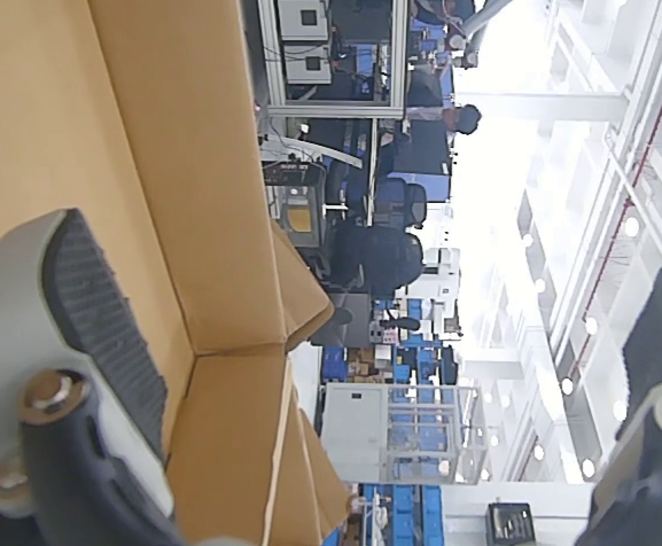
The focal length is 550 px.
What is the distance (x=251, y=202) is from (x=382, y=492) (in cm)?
722.9

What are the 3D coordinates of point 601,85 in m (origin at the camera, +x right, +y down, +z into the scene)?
(2.189, -1.514, 4.167)

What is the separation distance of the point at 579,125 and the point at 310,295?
4729mm

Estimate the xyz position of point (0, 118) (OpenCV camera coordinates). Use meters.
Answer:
(-0.113, -0.053, 0.190)

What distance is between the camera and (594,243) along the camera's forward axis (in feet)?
14.255

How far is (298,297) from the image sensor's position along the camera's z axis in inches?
17.29

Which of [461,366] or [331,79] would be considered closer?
[331,79]

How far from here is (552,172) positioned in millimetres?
4732

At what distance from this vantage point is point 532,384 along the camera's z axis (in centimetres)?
506.6

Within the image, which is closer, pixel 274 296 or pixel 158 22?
pixel 158 22

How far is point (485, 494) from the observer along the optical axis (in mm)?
6128

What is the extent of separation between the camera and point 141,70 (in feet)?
0.860

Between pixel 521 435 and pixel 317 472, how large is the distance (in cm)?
519.3

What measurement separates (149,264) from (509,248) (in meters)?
4.990

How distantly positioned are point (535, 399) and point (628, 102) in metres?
2.776

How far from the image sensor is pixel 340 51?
321.9 cm

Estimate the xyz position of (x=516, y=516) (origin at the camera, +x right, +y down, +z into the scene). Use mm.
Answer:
(1993, 2620, 5878)

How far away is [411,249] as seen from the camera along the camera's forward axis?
3.896 meters

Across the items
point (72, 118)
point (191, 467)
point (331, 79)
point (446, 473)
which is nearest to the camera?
point (72, 118)

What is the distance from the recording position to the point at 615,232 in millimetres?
4118

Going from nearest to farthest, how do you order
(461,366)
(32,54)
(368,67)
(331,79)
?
1. (32,54)
2. (331,79)
3. (368,67)
4. (461,366)

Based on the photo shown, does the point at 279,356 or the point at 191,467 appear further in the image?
the point at 279,356

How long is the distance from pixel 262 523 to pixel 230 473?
0.036m
